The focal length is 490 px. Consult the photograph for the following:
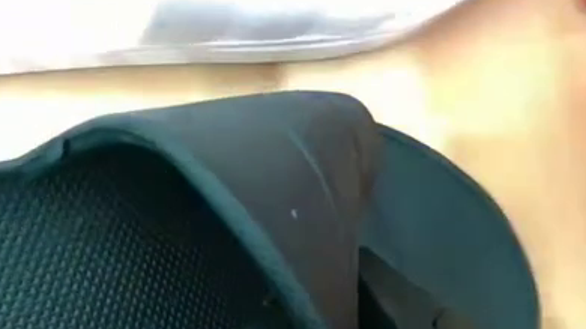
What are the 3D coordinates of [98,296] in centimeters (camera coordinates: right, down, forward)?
(-4.4, 3.0, 10.9)

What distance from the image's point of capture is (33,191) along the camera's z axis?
10.4 centimetres

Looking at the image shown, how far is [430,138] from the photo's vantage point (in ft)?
0.518

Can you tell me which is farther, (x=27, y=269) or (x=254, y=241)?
(x=27, y=269)

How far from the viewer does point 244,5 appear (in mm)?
156

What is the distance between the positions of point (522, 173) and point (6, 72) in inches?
6.53

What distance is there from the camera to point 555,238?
157 mm

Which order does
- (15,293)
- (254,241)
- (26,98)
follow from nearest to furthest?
1. (254,241)
2. (15,293)
3. (26,98)

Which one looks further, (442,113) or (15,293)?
(442,113)

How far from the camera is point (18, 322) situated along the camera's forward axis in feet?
0.336

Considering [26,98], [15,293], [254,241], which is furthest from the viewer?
[26,98]

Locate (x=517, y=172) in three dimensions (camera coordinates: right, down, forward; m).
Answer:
(0.074, 0.003, 0.159)

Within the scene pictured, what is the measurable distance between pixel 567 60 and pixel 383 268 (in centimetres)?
12.1

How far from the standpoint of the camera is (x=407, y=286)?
81 millimetres

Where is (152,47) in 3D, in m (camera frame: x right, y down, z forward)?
(-0.044, -0.036, 0.152)

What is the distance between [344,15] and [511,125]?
6.6 centimetres

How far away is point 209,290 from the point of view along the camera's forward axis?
11.8 centimetres

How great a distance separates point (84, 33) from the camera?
15.1 centimetres

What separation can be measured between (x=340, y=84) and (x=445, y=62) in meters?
0.036

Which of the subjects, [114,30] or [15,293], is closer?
[15,293]

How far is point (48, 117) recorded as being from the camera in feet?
0.482

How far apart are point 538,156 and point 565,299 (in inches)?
1.86

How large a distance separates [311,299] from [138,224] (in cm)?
6.3
